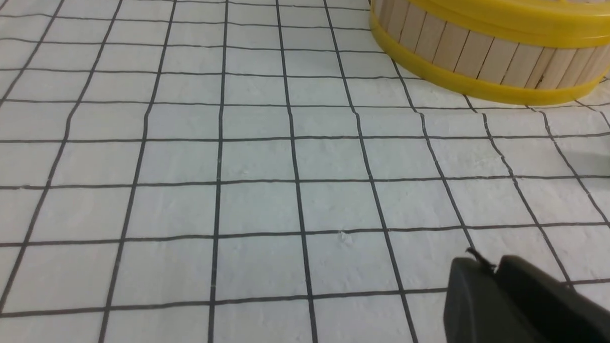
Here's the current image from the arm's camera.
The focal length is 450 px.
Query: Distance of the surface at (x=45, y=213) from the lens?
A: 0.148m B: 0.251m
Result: B
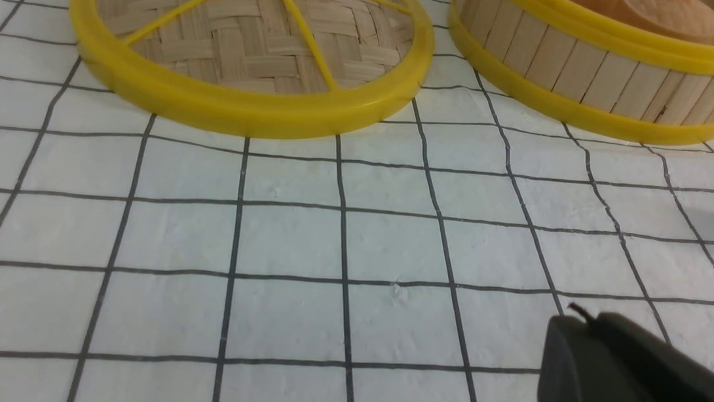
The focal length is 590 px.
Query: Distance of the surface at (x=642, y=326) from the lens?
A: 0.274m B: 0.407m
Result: A
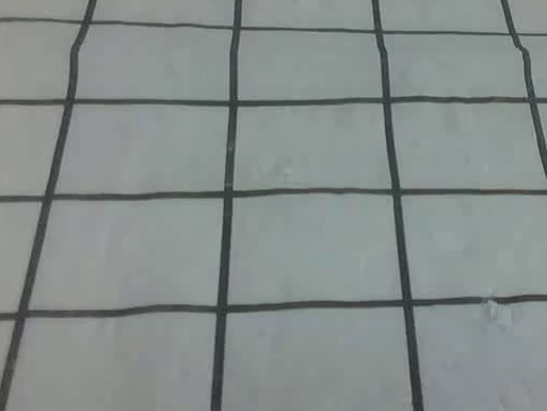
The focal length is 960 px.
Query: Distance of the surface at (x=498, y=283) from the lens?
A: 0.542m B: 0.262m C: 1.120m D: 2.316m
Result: B
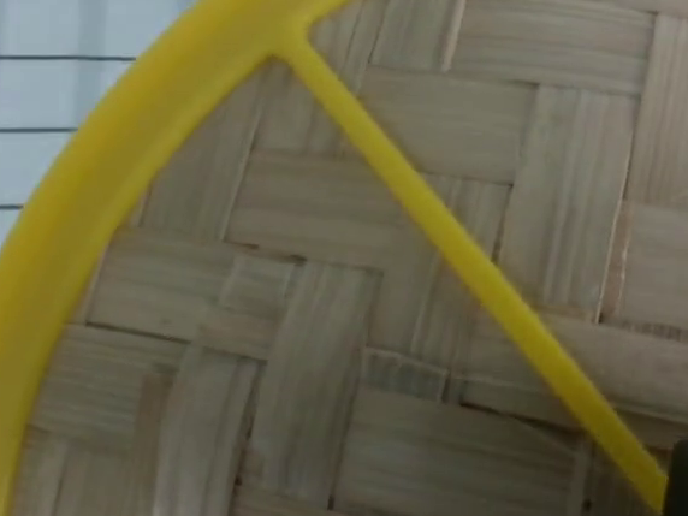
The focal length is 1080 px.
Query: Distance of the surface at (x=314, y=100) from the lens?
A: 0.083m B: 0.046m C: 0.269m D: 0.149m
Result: D
